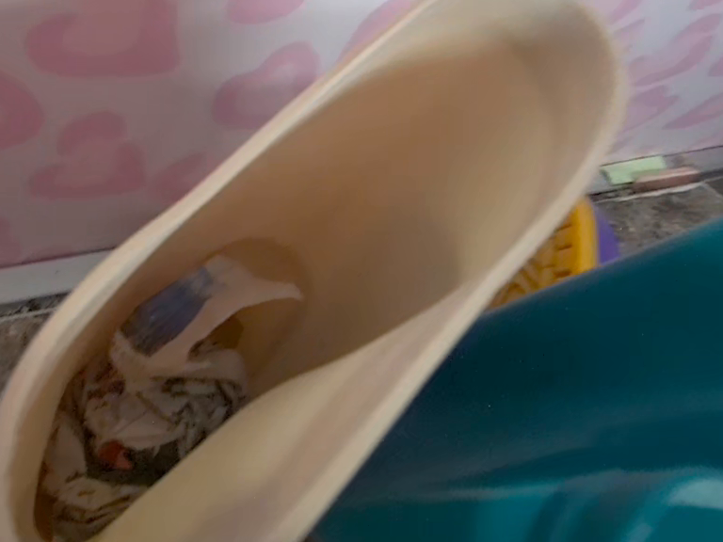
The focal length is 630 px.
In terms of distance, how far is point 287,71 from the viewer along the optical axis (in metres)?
0.311

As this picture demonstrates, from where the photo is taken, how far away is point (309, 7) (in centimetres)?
27.8

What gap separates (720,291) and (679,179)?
0.539 metres

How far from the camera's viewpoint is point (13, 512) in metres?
0.072

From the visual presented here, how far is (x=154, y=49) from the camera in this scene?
0.251 metres

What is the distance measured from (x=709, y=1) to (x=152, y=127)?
1.137 ft

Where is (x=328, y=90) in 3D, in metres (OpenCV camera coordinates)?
(-0.007, -0.034, 0.133)

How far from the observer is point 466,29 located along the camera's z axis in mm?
168

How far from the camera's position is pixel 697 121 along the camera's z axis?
2.204ft

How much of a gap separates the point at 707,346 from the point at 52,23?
8.41 inches

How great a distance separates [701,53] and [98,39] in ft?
1.449

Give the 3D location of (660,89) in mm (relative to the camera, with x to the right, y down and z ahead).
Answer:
(203, -128, 559)

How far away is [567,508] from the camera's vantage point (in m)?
0.121

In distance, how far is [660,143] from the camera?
2.242ft

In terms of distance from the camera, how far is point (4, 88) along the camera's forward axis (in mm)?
223

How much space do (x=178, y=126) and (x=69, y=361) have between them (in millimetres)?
237

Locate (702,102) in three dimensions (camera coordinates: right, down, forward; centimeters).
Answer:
(25.6, -13.3, 63.0)
